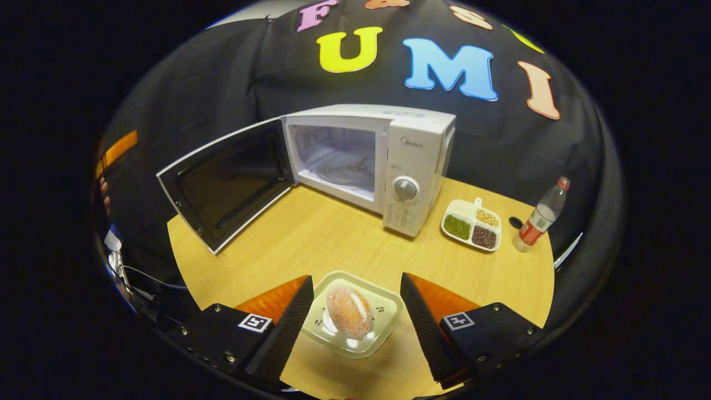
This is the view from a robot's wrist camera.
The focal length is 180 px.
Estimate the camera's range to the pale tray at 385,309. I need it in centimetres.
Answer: 23 centimetres from the camera.
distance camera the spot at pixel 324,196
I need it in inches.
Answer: About 19 inches from the camera.
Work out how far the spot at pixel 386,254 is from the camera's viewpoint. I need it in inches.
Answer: I'd estimate 13 inches.
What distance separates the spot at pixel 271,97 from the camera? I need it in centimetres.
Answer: That's 73 centimetres.
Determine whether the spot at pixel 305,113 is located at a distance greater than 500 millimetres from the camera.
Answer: no
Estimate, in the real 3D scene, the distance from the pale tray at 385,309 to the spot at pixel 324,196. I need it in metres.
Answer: 0.35 metres or so.
